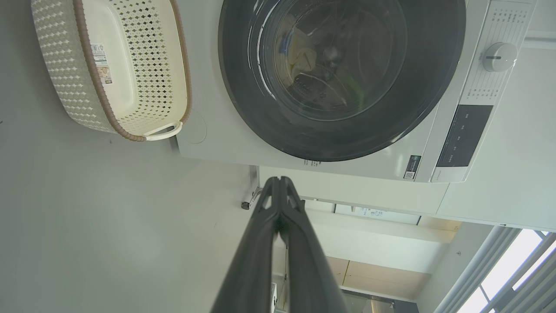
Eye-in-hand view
Estimate the real-world distance between the surface at (385,162) and the machine seen at (447,130). Answer in a sentence.
Answer:
Going straight from the surface at (385,162) to the machine seen at (447,130) covers 5.6 inches.
When you look at this photo, can you tell me which of the two, the machine seen at (447,130) or the surface at (239,185), is positioned farther away from the camera that took it? Answer in a sentence.
Answer:
Of the machine seen at (447,130) and the surface at (239,185), the more distant from the viewpoint is the surface at (239,185).
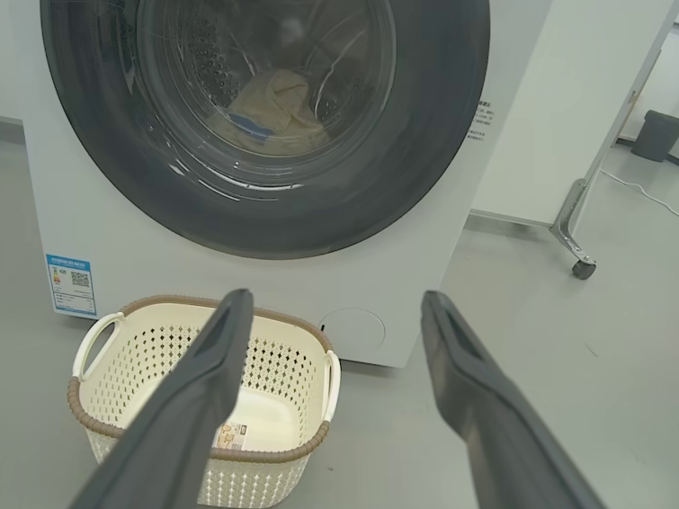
Estimate the real-world distance between the cream perforated basket seen at (119,393) and the surface at (108,83). Answer in a sentence.
Answer:
Going straight from the cream perforated basket seen at (119,393) to the surface at (108,83) covers 14.7 inches.
When you look at this photo, can you tell me which of the two, the surface at (455,86) or the cream perforated basket seen at (119,393), is positioned farther away from the camera that took it? Answer in a sentence.
Answer:
Of the surface at (455,86) and the cream perforated basket seen at (119,393), the more distant from the viewpoint is the cream perforated basket seen at (119,393).
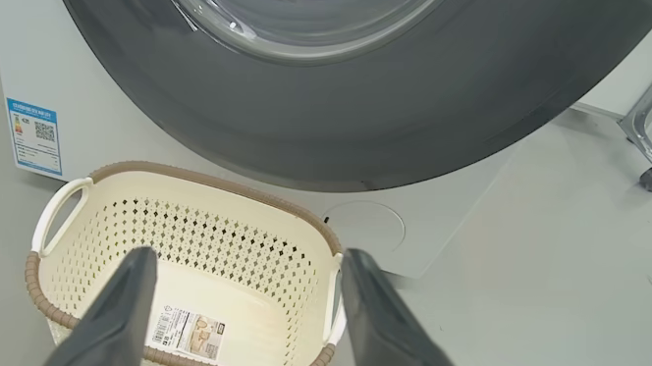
Estimate the real-world distance between the blue sticker seen at (36,134) and the white washing machine seen at (70,76). Answer in a sentence.
Answer:
Going straight from the blue sticker seen at (36,134) to the white washing machine seen at (70,76) covers 4.3 inches.
When you look at this photo, can you tell me which of the two, the surface at (483,262) or the white washing machine seen at (70,76), is positioned farther away from the camera that took it? Answer in a sentence.
Answer:
Of the surface at (483,262) and the white washing machine seen at (70,76), the more distant from the viewpoint is the surface at (483,262).
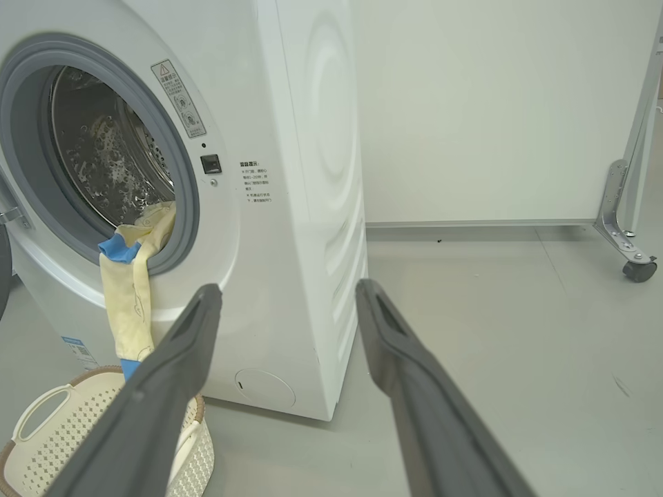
Estimate the real-world distance between the white washing machine seen at (305,207) and the castor seen at (640,268). Answer in a sentence.
Answer:
Going straight from the white washing machine seen at (305,207) to the castor seen at (640,268) covers 32.2 inches.
When you look at this photo, can you tell me which of the two, the castor seen at (640,268) or the white washing machine seen at (305,207), is positioned farther away from the camera that took it? Answer in a sentence.
Answer:
Of the castor seen at (640,268) and the white washing machine seen at (305,207), the more distant from the viewpoint is the castor.
